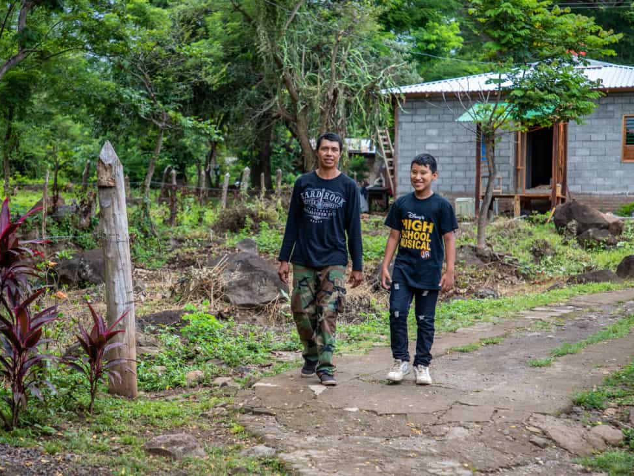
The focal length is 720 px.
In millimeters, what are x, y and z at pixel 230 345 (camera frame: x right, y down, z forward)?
(-831, 1031, 6899)

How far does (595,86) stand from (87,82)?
1068cm

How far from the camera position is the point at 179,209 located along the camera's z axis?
17111 millimetres

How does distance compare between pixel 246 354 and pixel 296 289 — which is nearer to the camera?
pixel 296 289

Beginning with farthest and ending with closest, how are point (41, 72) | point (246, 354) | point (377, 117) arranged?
point (377, 117) > point (41, 72) > point (246, 354)

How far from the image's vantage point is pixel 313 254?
542cm

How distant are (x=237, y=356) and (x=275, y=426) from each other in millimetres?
2100

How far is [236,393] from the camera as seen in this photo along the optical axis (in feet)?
18.0

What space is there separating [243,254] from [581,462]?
264 inches

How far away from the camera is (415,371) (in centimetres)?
542

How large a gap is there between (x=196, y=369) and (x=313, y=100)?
10.8 meters

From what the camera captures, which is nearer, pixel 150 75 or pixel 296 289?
pixel 296 289

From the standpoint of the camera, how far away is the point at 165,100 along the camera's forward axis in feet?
65.2

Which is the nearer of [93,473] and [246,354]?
[93,473]

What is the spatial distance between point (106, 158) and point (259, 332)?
3.45m

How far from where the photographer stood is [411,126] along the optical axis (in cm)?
2130

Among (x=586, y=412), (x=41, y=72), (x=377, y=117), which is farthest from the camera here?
(x=377, y=117)

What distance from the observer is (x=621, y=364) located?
19.7 ft

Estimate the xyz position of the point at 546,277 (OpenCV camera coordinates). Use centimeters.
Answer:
(401, 69, 1254)

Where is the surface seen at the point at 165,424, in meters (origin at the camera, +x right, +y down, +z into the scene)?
(-0.99, 1.21, 4.67)

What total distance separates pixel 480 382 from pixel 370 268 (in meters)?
6.67

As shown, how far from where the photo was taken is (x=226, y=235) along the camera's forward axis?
15532mm

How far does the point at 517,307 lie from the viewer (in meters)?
9.38
